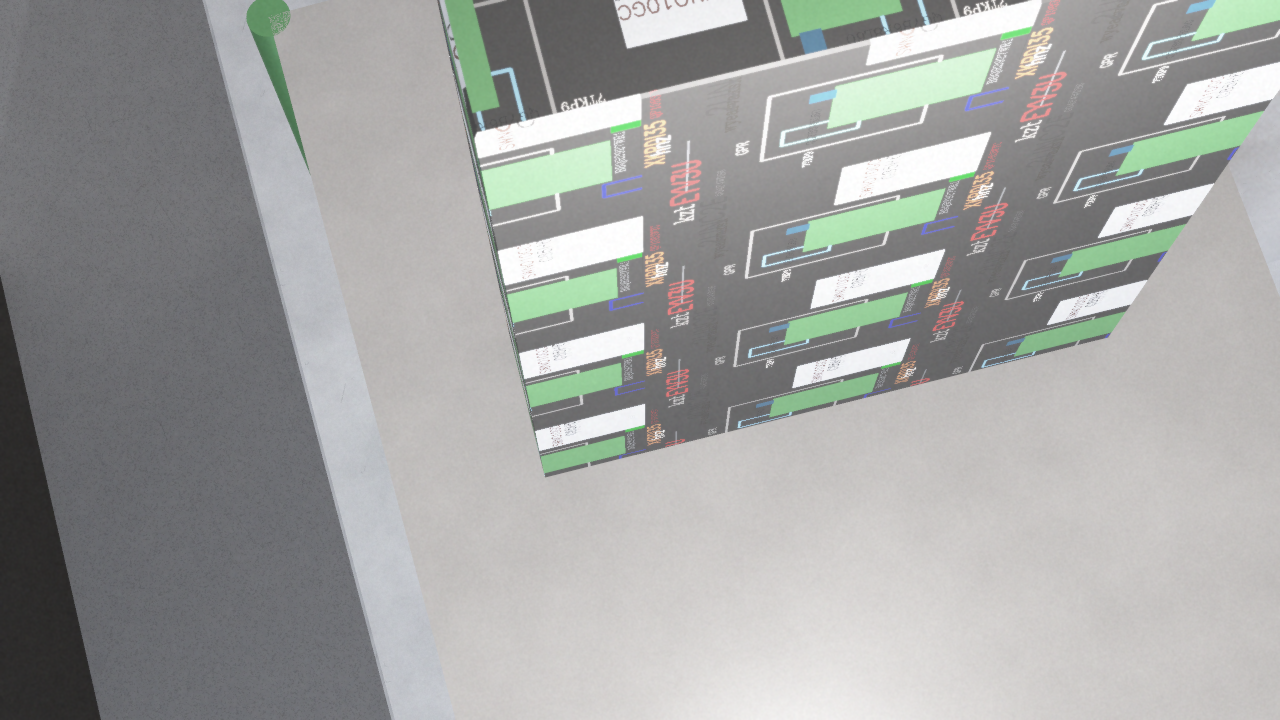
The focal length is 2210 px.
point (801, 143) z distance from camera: 0.50 m
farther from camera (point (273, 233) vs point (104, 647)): point (104, 647)
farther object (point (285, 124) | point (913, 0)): point (285, 124)
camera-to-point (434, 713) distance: 1.29 m
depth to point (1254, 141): 1.11 m
